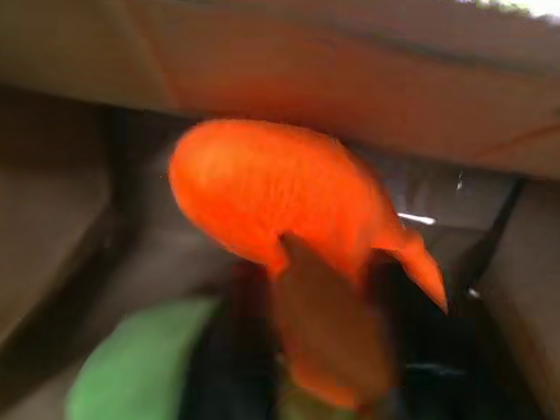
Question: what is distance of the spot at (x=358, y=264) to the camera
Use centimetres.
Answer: 10.3 centimetres.

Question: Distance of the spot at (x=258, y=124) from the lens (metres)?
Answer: 0.095 metres.

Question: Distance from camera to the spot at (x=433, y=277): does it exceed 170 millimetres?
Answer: No.

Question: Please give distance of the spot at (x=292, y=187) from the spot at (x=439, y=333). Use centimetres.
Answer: 4.4 centimetres.

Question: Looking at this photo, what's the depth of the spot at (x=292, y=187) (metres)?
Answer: 0.095 metres.

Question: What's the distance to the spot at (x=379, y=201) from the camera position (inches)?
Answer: 4.1 inches.

